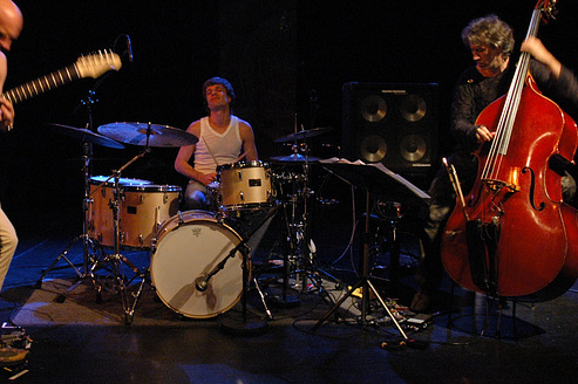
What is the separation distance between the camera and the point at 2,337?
11.3 ft

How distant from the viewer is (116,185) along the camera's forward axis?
4.31m

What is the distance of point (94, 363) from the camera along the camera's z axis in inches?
129

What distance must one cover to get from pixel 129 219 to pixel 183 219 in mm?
532

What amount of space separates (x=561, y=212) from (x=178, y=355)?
220 cm

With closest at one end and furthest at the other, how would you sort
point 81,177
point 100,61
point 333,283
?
1. point 100,61
2. point 333,283
3. point 81,177

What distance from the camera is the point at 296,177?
4777 millimetres

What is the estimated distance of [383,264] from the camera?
603 centimetres

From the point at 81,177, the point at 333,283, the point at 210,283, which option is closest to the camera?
the point at 210,283

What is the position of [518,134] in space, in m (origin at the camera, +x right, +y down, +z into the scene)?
(1.26, -0.32, 3.54)

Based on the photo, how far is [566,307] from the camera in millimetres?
4635

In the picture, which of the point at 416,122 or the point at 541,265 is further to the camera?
the point at 416,122

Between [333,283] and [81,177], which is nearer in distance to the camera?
[333,283]

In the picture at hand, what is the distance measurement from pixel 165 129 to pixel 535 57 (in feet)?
7.83

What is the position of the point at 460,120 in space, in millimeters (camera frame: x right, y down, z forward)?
(1135, -486, 4231)

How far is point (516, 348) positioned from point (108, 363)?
7.56ft

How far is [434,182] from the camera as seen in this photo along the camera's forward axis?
4.49 meters

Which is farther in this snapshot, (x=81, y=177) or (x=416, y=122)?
(x=81, y=177)

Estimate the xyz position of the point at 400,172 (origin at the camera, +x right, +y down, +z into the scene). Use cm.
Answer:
(96, -17, 547)

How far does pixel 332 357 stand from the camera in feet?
11.5

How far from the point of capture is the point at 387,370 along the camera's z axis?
3.33 meters

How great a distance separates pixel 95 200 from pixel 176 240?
965mm

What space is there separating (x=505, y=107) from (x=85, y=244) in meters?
3.34
